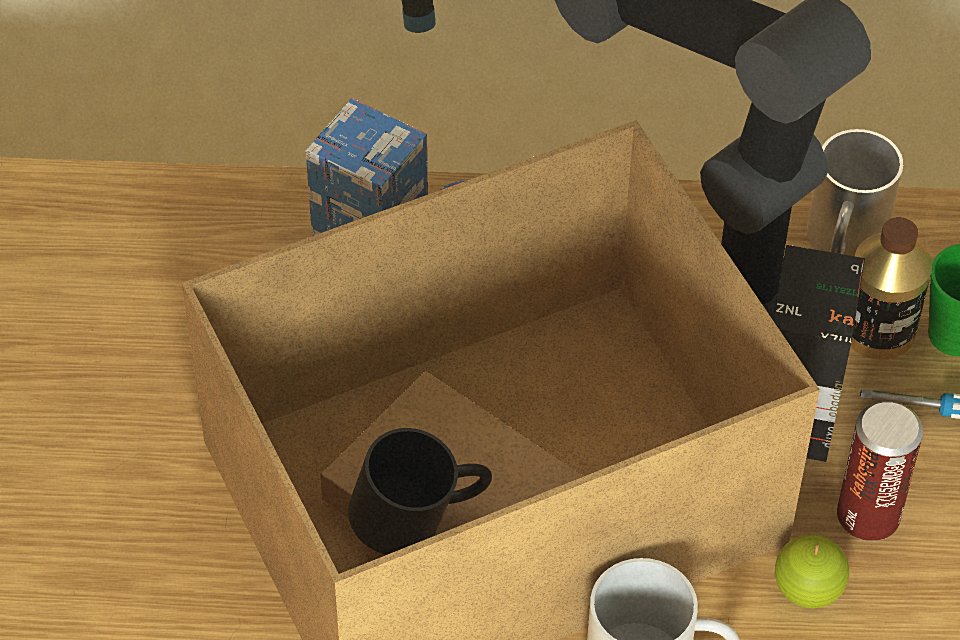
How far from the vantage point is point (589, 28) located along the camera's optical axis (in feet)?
6.916

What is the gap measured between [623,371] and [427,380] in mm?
178

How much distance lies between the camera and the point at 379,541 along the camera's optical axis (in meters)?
2.001

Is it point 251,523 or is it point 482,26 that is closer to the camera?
point 251,523

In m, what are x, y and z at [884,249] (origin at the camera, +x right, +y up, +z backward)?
(0.340, 0.059, -2.115)

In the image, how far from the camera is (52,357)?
7.190ft

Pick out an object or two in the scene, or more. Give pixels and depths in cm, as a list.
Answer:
- box (819, 326): 200.3 cm
- mug (854, 191): 218.3 cm

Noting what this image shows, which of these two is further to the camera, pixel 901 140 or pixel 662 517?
pixel 901 140

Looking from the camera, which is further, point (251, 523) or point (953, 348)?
point (953, 348)

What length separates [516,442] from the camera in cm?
209.0

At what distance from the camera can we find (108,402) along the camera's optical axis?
85.17 inches

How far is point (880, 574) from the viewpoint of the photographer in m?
2.065

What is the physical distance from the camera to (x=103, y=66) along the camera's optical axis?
8.784 feet

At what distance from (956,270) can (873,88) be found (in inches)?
20.33

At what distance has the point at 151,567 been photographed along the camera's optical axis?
2.064m

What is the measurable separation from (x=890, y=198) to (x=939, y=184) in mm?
596

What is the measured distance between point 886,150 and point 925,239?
10.2 centimetres

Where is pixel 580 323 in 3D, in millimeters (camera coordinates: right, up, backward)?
(88, -3, -2214)
